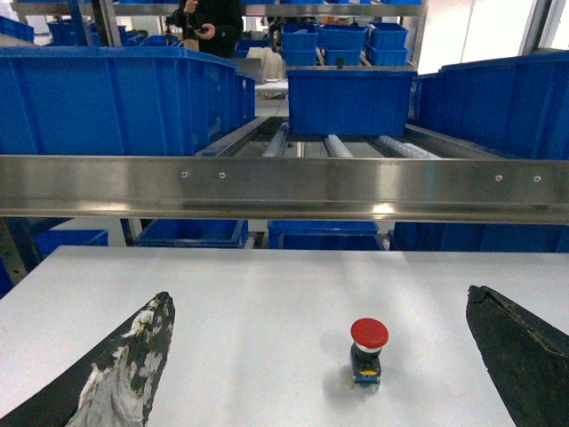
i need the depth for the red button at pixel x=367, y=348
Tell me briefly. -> It's roughly 14.0 inches from the lens.
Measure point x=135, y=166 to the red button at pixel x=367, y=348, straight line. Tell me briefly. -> Around 15.0 inches.
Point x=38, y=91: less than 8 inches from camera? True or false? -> False.
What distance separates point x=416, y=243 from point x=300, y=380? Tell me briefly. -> About 26.4 inches apart.
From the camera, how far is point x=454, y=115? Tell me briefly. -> Close to 33.8 inches.
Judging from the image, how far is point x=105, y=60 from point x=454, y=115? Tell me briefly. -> 29.2 inches or so.
